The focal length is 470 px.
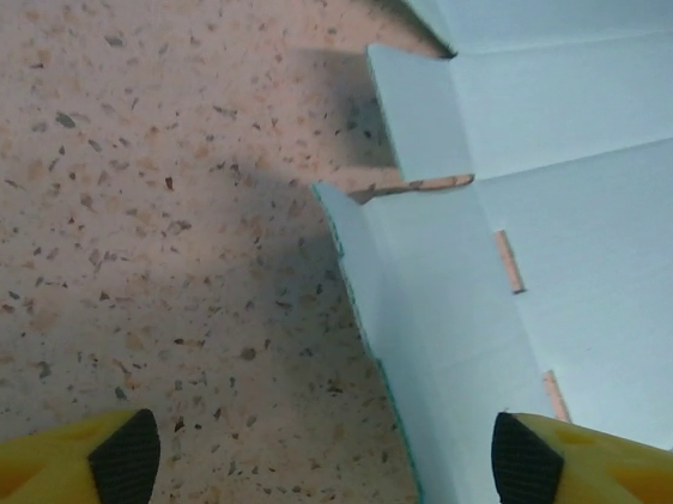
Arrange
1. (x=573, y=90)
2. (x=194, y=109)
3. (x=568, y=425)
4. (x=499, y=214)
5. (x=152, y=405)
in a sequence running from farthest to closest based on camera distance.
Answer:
(x=573, y=90), (x=499, y=214), (x=194, y=109), (x=152, y=405), (x=568, y=425)

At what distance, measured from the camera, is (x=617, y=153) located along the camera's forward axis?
0.175 m

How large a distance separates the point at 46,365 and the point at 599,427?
0.512 feet

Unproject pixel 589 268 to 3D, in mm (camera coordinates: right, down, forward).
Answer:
(85, 6, 158)

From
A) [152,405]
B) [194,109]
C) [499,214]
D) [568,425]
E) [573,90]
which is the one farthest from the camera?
[573,90]

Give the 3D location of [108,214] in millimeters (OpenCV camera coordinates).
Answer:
(-56, -9, 113)

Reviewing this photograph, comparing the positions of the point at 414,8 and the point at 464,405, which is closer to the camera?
the point at 464,405

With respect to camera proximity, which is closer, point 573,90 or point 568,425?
point 568,425

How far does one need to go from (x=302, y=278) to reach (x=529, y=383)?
7.6 cm

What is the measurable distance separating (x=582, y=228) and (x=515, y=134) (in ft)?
0.129

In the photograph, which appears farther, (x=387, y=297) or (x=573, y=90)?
(x=573, y=90)

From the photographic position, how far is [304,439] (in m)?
0.115

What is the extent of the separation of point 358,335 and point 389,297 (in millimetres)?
14

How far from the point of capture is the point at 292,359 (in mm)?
119

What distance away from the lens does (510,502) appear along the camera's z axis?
0.280ft

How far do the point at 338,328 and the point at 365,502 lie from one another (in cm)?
4.5

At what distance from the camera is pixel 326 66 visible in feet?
0.469

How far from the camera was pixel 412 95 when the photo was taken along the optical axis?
15.1cm

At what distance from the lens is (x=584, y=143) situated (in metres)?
0.171

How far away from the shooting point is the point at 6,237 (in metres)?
0.104

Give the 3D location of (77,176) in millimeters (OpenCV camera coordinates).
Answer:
(-64, -19, 112)

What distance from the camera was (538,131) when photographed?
165 millimetres

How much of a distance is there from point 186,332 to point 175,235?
2.5 centimetres
